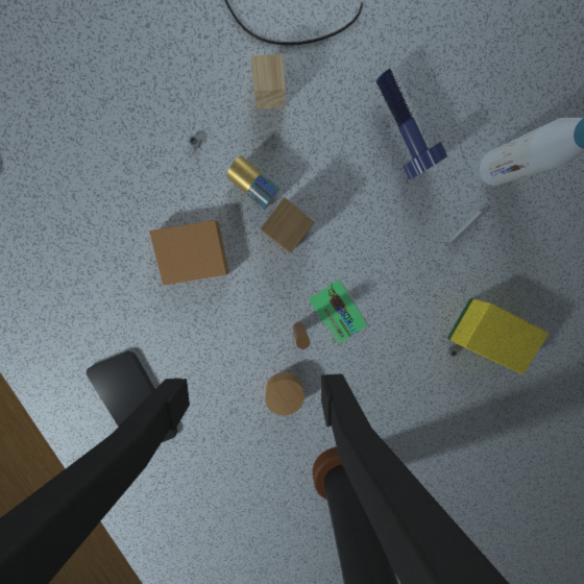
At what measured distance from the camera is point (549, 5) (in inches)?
12.63

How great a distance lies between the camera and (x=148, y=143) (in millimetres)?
313

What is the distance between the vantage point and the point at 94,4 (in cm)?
28.6

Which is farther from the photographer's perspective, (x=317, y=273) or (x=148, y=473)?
(x=148, y=473)

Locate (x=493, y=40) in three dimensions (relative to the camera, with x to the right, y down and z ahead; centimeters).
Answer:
(26.7, -33.4, 32.3)

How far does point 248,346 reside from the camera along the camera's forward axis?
0.368 meters

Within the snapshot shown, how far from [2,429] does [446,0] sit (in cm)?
218.6

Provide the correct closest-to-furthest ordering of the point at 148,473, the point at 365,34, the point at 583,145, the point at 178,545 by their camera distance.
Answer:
1. the point at 583,145
2. the point at 365,34
3. the point at 148,473
4. the point at 178,545

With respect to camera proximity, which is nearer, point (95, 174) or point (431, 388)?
point (95, 174)

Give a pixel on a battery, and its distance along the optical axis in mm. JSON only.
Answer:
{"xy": [252, 181], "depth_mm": 299}

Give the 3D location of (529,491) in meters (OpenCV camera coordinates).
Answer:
(0.441, 0.371, 0.453)

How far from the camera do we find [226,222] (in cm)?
33.6

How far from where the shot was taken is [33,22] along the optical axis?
28.4cm

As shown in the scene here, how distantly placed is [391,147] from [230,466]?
1.784 feet

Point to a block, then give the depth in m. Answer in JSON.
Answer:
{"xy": [287, 225], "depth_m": 0.297}

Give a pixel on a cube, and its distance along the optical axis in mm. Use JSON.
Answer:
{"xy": [268, 80], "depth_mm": 280}

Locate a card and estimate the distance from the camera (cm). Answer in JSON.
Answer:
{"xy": [338, 312], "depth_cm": 36.8}

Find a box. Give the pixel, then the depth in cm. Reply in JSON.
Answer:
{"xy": [190, 252], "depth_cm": 31.8}

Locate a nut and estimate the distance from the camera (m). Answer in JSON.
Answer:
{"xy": [192, 139], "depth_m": 0.313}

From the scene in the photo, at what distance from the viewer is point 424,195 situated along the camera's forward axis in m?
0.350

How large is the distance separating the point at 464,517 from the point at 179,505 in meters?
0.513

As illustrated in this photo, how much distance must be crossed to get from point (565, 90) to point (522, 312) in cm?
31.9

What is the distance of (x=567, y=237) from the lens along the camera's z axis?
376 millimetres
